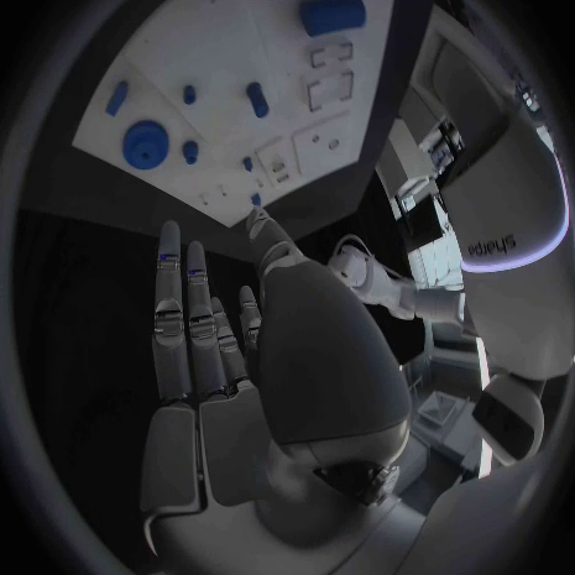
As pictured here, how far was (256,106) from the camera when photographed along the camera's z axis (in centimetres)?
13.4

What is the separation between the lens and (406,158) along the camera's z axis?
107.5cm

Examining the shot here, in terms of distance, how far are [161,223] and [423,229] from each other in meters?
1.765

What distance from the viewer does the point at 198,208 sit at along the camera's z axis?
30.2 cm

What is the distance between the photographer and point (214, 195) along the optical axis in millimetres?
296

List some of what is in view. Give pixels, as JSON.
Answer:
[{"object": "cylinder", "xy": [332, 15]}, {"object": "board", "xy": [240, 87]}, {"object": "blue disc", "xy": [150, 146]}]

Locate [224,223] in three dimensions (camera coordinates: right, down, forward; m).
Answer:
(-0.162, -0.133, 0.398)

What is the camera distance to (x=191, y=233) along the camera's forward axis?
37.1 cm

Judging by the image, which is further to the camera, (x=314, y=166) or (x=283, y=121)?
(x=314, y=166)

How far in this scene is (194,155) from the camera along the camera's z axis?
0.176 metres

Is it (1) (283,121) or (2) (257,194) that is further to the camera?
(2) (257,194)

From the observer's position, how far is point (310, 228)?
0.727 m

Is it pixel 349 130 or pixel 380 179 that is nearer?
pixel 349 130

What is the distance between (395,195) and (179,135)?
1.775 metres

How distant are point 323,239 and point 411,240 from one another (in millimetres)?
879

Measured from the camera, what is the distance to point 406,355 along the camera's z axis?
4.064 ft

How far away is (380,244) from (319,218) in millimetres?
1042

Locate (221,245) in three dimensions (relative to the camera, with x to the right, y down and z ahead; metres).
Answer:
(-0.215, -0.111, 0.513)
